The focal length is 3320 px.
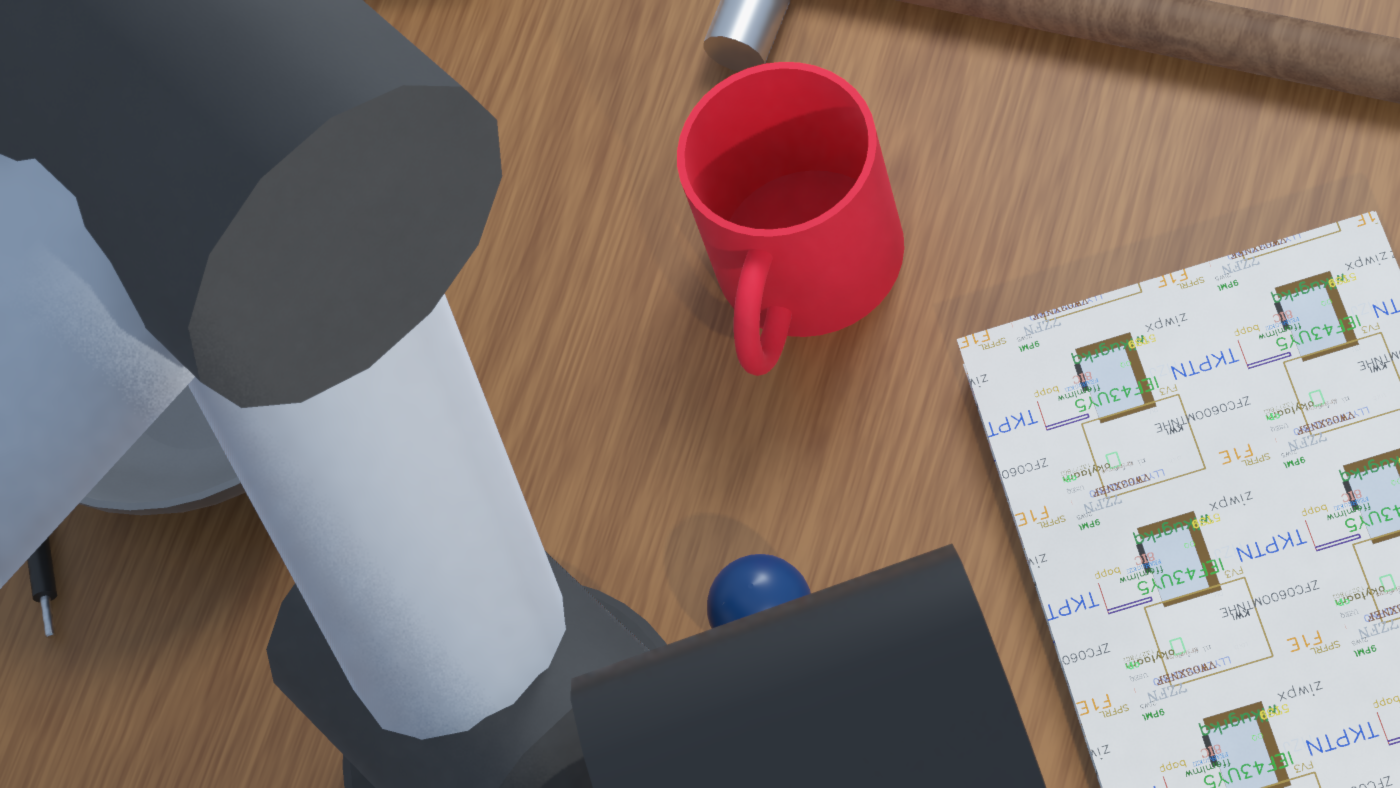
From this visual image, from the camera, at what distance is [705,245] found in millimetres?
1291

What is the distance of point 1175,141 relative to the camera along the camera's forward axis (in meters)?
1.321

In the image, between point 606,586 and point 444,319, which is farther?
point 606,586

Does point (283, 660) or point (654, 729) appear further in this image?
point (283, 660)

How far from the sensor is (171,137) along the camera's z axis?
81.2 centimetres

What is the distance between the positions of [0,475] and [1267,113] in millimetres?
635

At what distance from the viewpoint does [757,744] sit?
0.563 meters

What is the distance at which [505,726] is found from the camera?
110.5 centimetres

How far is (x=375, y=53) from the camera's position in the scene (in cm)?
82.4

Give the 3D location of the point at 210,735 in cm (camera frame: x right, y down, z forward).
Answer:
(-18.9, 13.2, 128.2)

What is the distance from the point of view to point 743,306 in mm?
1244

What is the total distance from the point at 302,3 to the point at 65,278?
0.092m

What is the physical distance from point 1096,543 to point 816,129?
0.207 metres

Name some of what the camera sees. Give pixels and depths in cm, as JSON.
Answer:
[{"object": "plug", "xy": [43, 583], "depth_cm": 131.5}]

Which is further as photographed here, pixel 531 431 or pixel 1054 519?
pixel 531 431

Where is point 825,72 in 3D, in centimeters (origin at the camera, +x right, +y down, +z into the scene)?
(4.8, -12.3, 126.9)

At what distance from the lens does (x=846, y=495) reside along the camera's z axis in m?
1.278

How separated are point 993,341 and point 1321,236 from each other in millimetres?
131
